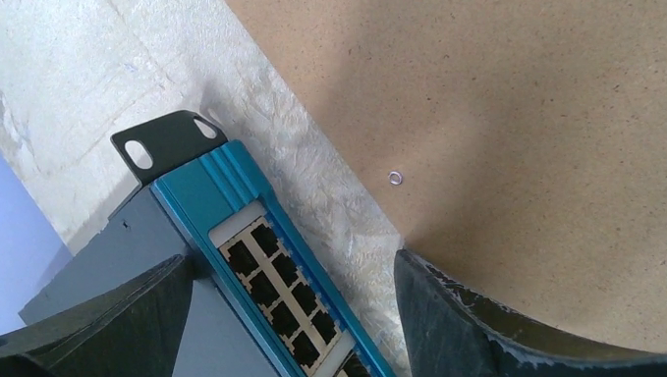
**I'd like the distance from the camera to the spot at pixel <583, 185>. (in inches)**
4.3 in

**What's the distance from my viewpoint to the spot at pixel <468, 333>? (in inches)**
3.3 in

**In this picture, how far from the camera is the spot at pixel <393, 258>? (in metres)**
0.154 m

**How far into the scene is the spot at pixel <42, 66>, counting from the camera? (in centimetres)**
22.8 cm

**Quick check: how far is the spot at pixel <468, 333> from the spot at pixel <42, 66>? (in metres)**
0.257 m

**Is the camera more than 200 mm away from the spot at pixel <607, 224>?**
no

